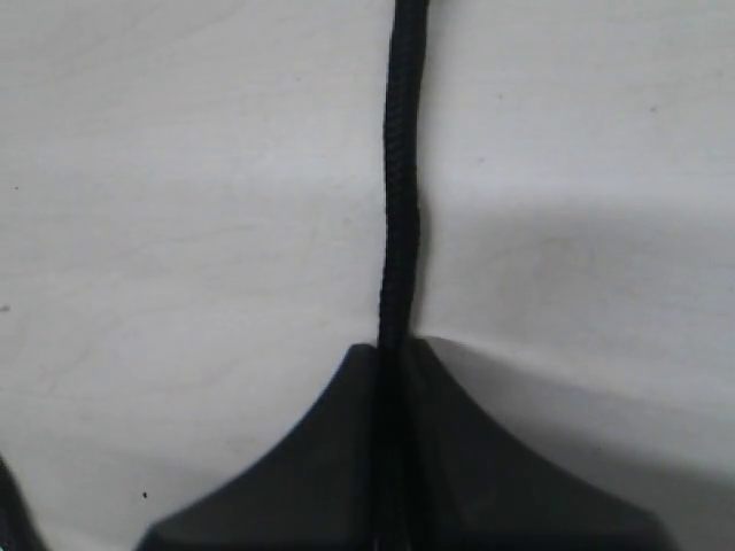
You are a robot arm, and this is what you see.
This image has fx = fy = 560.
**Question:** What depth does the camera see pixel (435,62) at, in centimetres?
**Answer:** That's 12.7cm.

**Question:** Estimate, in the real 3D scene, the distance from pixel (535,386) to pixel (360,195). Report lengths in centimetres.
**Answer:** ~5.7cm

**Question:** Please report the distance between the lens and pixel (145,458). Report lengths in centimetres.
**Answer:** Its depth is about 14.6cm.

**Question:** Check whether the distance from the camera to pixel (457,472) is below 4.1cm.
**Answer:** no

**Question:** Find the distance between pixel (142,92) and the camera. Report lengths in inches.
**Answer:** About 5.8in.

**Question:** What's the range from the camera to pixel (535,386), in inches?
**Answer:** It's roughly 4.7in from the lens.

